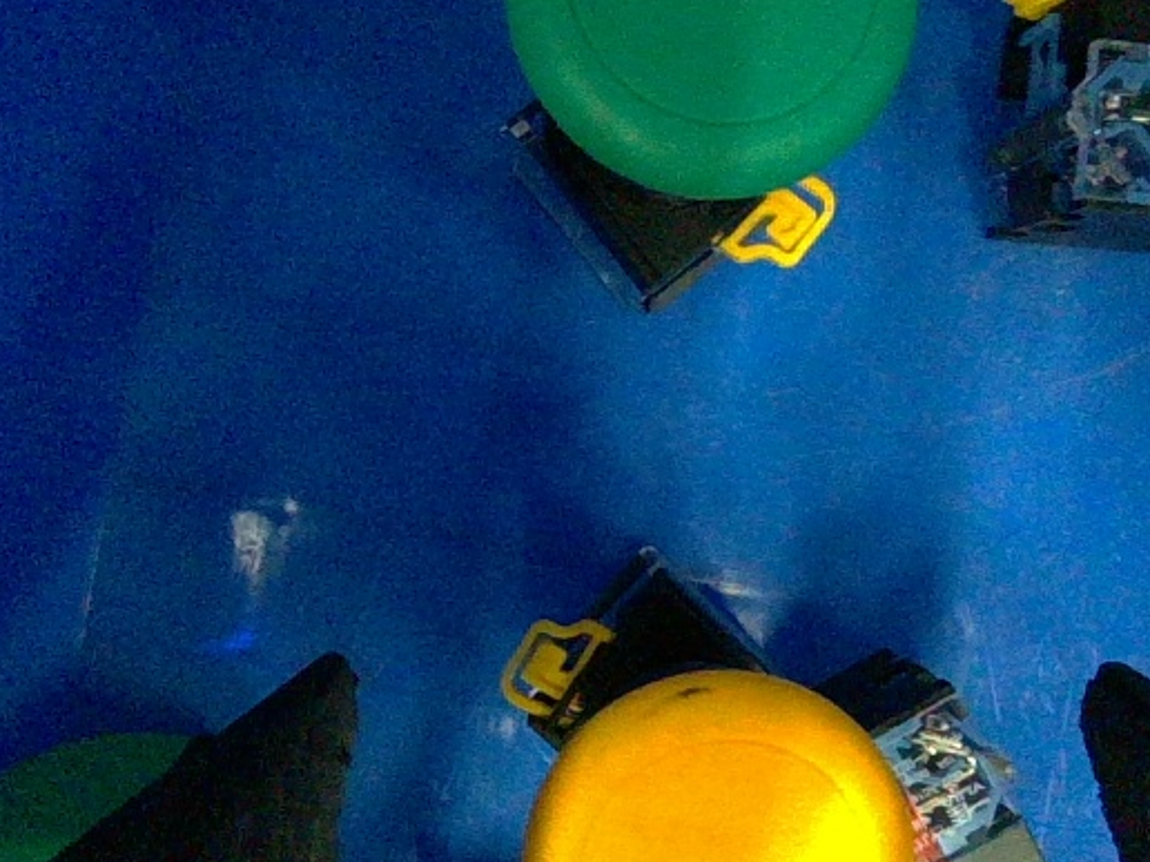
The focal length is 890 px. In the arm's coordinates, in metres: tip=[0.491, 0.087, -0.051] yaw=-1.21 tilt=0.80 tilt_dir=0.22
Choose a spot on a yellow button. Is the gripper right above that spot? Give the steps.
Yellow button: pixel (716, 847)
Where the gripper would land: (707, 676)
Gap right in the image: about -0.003 m
Gap up in the image: about -0.017 m
Image right, in the arm's axes = (cos(yaw), sin(yaw)) = (cos(-1.21), sin(-1.21)) = (0.353, -0.936)
Image up, in the arm's axes = (-sin(yaw), cos(yaw)) = (0.936, 0.353)
Move = gap right * image right + gap up * image up = -0.003 * (0.353, -0.936) + (-0.017) * (0.936, 0.353) = (-0.017, -0.003) m
Goal = tip + move = (0.491, 0.087) + (-0.017, -0.003) = (0.474, 0.084) m
Distance to move = sqrt((-0.017)^2 + (-0.003)^2) = 0.017 m
Lined up (within 0.02 m)? 0.017 < 0.02, so yes
